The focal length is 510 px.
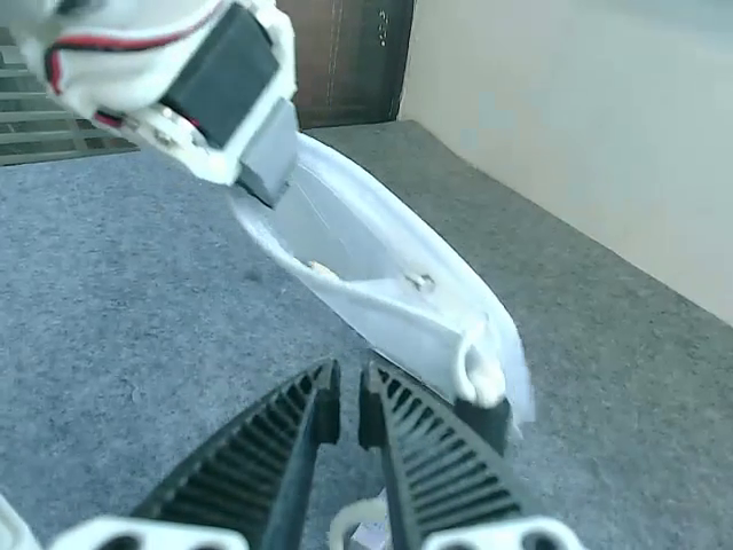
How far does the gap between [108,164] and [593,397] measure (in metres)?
0.517

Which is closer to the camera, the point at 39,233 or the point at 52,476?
the point at 52,476

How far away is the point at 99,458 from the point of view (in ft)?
0.920

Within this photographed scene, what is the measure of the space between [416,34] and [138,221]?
1.535 ft

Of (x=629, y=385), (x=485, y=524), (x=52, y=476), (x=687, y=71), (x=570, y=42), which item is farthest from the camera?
(x=570, y=42)

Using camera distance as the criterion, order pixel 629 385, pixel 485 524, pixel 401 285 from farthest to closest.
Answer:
pixel 629 385
pixel 401 285
pixel 485 524

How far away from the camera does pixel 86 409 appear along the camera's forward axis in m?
0.305

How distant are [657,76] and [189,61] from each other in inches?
18.24

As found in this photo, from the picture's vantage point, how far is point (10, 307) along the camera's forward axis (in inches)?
14.33

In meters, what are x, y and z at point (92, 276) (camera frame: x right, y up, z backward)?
(-0.223, -0.001, -0.402)

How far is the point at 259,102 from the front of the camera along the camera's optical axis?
0.480ft

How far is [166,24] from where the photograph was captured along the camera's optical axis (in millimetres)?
116

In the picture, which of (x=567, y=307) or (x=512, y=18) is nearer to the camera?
(x=567, y=307)

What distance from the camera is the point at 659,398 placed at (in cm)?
37.4

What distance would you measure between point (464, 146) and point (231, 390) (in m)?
0.484

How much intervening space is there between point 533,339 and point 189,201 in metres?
0.347

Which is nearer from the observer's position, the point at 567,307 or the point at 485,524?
the point at 485,524

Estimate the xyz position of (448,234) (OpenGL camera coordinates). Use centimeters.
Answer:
(6.9, 4.2, -52.0)

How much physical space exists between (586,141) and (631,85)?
0.228 feet

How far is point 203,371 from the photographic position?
1.112ft

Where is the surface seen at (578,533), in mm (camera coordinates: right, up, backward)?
(108, -140, -281)

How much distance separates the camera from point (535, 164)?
0.599 metres

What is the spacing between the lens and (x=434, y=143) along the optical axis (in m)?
0.710
